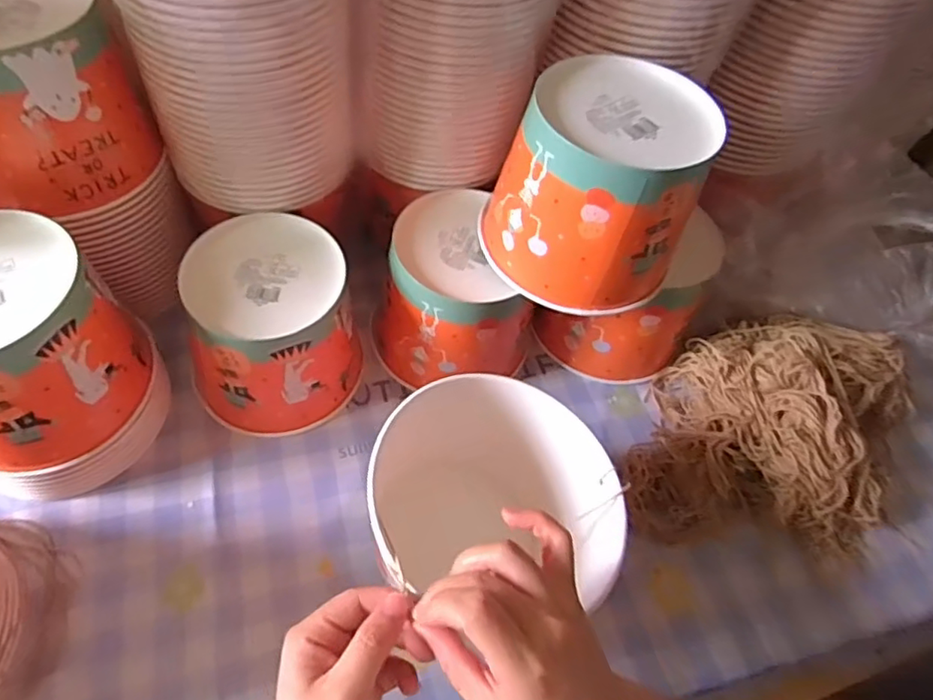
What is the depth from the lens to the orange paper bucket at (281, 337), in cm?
51.9
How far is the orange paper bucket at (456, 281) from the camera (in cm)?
55.3
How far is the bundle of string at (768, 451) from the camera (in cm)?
51.5
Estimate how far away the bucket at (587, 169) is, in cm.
45.6
